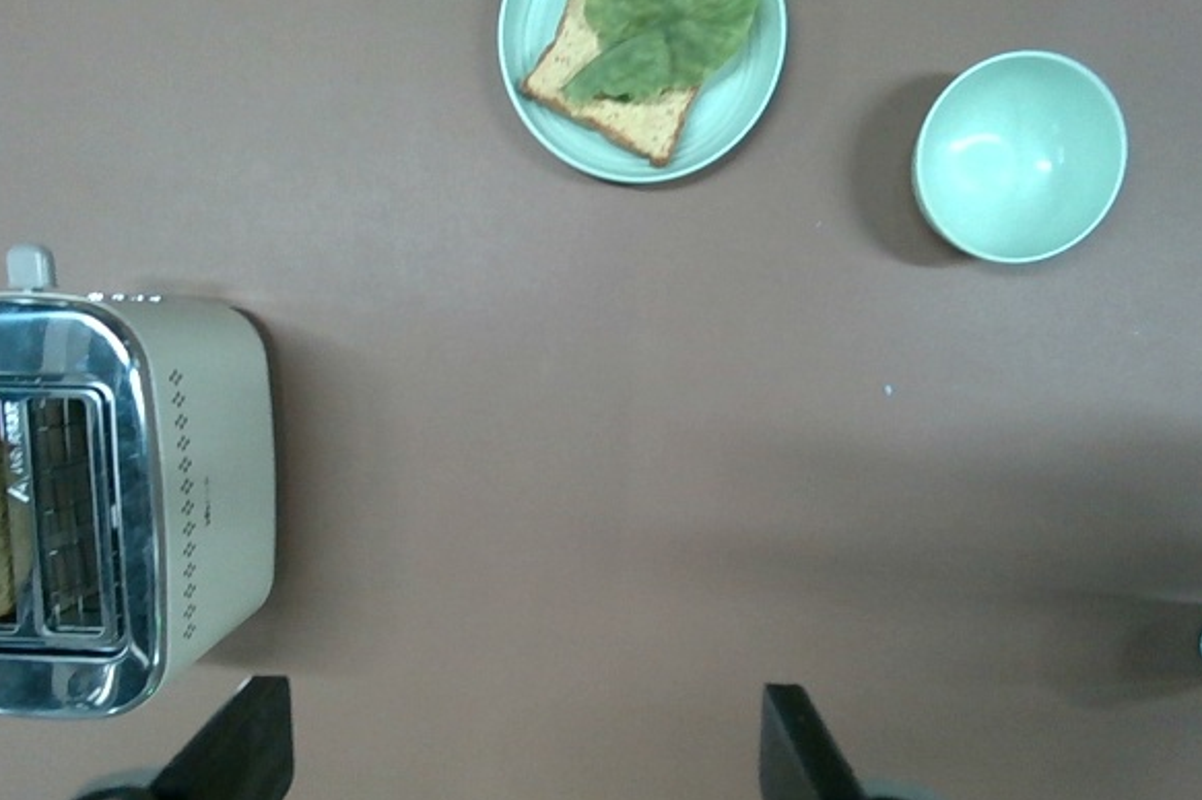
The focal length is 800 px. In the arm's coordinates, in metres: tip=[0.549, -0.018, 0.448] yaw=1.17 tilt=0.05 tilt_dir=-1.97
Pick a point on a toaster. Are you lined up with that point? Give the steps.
Toaster: pixel (128, 407)
Spot straight below the gripper: (593, 454)
Error right in the picture ≈ -0.255 m
Error up in the picture ≈ 0.053 m
Picture right, in the arm's axes = (cos(yaw), sin(yaw)) = (cos(1.17), sin(1.17)) = (0.390, 0.921)
Picture up, in the arm's axes = (-sin(yaw), cos(yaw)) = (-0.921, 0.390)
Move = error right × picture right + error up × picture up = -0.255 × (0.390, 0.921) + 0.053 × (-0.921, 0.390) = (-0.148, -0.214) m
Target = tip + move = (0.549, -0.018) + (-0.148, -0.214) = (0.401, -0.232) m
Distance to move = √((-0.148)² + (-0.214)²) = 0.260 m
Lined up (within 0.02 m)? 0.260 ≥ 0.02, so no
